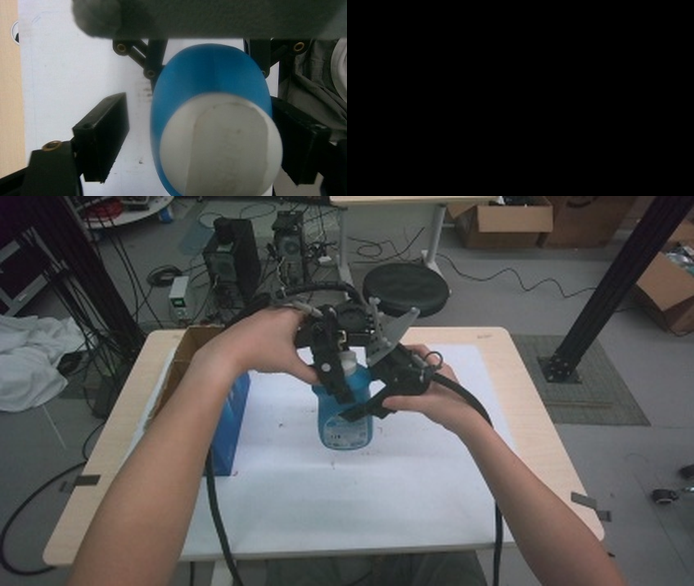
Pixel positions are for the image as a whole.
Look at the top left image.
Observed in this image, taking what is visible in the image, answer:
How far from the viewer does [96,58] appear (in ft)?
1.127

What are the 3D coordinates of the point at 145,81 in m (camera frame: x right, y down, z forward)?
(-0.054, -0.032, 0.340)

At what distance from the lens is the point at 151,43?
84 millimetres

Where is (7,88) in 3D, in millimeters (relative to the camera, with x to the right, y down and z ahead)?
(-361, -21, 382)

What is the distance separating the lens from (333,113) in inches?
15.39

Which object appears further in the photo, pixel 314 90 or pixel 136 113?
pixel 314 90

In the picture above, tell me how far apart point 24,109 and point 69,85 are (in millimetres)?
111

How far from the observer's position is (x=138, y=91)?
0.342m

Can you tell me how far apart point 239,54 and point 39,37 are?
1.365ft

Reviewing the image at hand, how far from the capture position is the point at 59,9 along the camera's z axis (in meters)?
0.340

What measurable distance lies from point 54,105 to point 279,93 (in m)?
0.536

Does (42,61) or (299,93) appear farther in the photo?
(299,93)

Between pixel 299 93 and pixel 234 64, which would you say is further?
pixel 299 93

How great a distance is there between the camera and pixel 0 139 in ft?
1.283

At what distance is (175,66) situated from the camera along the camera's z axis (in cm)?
7.5

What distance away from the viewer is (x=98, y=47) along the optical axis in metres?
0.341

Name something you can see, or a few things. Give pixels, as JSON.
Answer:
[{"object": "white cap", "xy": [221, 144]}]

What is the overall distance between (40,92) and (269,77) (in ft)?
1.472
